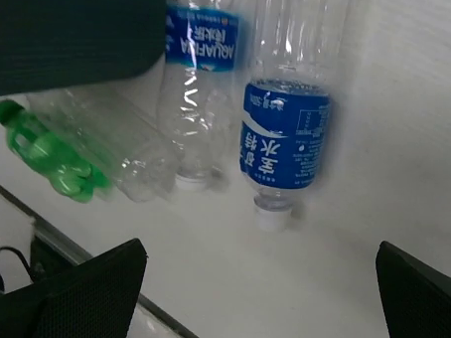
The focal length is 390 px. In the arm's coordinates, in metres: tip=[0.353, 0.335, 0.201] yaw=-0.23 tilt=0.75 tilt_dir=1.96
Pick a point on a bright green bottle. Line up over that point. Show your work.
Bright green bottle: at (45, 153)
Going straight down, the gripper lands at: (379, 163)
Offset right in the picture ≈ -0.338 m
Offset up in the picture ≈ -0.012 m (measured parallel to the ground, though from here the point appears above the landing spot)
Picture right, in the arm's axes = (cos(yaw), sin(yaw)) = (cos(-0.23), sin(-0.23)) = (0.974, -0.228)
Picture up, in the arm's axes = (-sin(yaw), cos(yaw)) = (0.228, 0.974)
Move = offset right × picture right + offset up × picture up = -0.338 × (0.974, -0.228) + (-0.012) × (0.228, 0.974) = (-0.332, 0.065) m
Goal = tip + move = (0.353, 0.335) + (-0.332, 0.065) = (0.021, 0.400) m
Distance to move = √((-0.332)² + 0.065²) = 0.338 m
Lined up before the move (within 0.02 m)? 0.338 ≥ 0.02, so no
